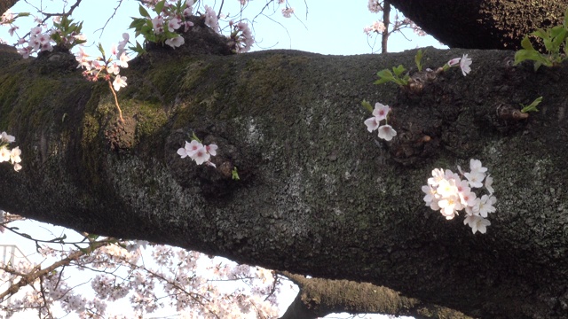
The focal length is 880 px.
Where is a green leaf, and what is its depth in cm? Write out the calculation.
Position in the image: (528, 56)
Opposite edges: (515, 55), (547, 59)
Apparent size = sqrt((547 - 515)**2 + (59 - 55)**2) = 32 px
Actual size ~ 4.6 cm
Depth = focal length * actual size / apparent size = 880 * 4.6 / 32 = 126.5 cm
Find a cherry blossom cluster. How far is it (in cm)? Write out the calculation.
Position in the image: (461, 195)
Opposite edges: (428, 179), (494, 210)
Apparent size = sqrt((494 - 428)**2 + (210 - 179)**2) = 73 px
Actual size ~ 10.2 cm
Depth = focal length * actual size / apparent size = 880 * 10.2 / 73 = 123.0 cm
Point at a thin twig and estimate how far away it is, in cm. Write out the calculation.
Position in the image: (115, 101)
Opposite edges: (108, 80), (122, 122)
Apparent size = sqrt((122 - 108)**2 + (122 - 80)**2) = 44 px
Actual size ~ 8.0 cm
Depth = focal length * actual size / apparent size = 880 * 8.0 / 44 = 160.0 cm
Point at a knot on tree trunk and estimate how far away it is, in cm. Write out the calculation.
Position in the image: (204, 171)
Opposite edges: (165, 145), (245, 182)
Apparent size = sqrt((245 - 165)**2 + (182 - 145)**2) = 88 px
Actual size ~ 14.2 cm
Depth = focal length * actual size / apparent size = 880 * 14.2 / 88 = 142.0 cm
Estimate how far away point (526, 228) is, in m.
1.219
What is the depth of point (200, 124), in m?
1.456
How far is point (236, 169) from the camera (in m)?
1.397
